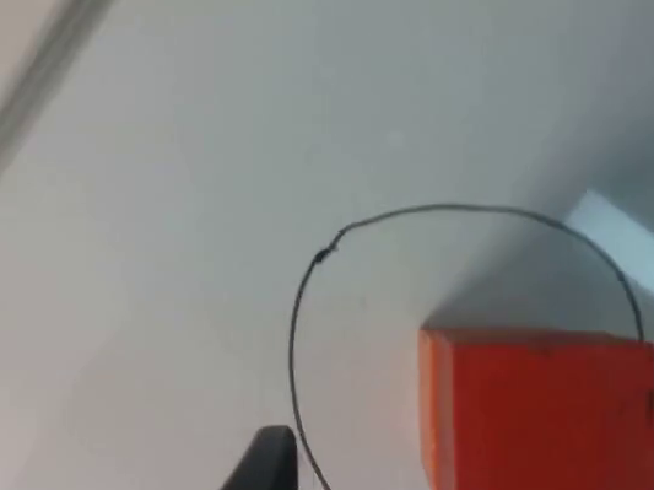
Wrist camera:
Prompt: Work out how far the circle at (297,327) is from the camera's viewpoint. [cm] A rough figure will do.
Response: 31 cm

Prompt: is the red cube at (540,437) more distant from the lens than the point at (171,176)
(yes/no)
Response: no

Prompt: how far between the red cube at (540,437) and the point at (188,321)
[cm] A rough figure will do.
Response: 16 cm

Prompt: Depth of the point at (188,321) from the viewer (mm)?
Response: 311 mm

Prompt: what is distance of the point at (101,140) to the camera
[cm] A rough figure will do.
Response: 32 cm

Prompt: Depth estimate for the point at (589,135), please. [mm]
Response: 296 mm

